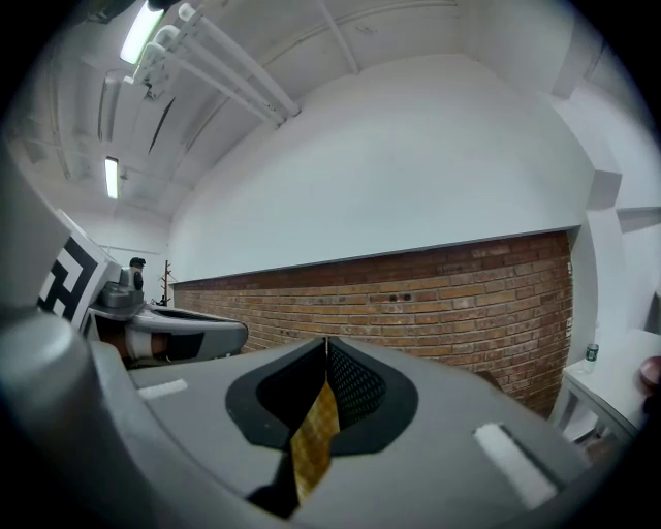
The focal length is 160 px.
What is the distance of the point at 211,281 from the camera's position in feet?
5.496

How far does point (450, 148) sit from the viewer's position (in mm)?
562

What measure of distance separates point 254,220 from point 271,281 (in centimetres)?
49.7

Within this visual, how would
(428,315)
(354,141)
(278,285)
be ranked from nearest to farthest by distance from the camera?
(428,315), (354,141), (278,285)

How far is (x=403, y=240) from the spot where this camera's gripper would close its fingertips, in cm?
66.7

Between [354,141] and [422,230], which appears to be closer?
[422,230]

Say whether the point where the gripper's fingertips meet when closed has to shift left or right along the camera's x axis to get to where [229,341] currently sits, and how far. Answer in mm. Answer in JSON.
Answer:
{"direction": "left", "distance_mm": 86}

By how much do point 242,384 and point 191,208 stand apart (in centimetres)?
317.0

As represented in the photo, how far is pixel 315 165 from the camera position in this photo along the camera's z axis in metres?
0.913

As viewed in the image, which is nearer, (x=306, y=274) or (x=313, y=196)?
(x=313, y=196)

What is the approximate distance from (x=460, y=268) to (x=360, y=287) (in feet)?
1.728

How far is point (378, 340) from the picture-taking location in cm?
78.7

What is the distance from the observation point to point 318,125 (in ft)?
3.091

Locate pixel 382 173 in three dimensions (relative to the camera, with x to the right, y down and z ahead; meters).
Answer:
(0.272, -0.459, 0.720)

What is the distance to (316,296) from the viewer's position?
98.2 centimetres

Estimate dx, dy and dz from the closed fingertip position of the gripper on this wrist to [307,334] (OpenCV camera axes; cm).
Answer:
(-14.6, 43.7, 88.7)

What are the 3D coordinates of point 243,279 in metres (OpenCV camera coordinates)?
(-0.810, 0.166, 1.346)

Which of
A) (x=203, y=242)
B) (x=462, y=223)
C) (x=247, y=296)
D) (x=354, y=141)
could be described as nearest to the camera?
(x=462, y=223)

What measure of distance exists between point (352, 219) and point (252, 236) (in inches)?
31.31

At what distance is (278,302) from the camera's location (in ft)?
3.694

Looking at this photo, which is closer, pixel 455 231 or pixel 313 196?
pixel 455 231

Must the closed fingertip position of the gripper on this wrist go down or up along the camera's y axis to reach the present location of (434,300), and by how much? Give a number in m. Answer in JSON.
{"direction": "down", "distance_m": 0.138}

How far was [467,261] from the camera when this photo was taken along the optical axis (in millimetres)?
619

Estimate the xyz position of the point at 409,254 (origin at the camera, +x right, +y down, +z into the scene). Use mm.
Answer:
(409, -37, 749)

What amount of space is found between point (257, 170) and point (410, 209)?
127.5 cm

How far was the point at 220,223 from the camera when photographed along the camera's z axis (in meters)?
1.406

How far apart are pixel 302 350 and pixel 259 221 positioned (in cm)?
118.7
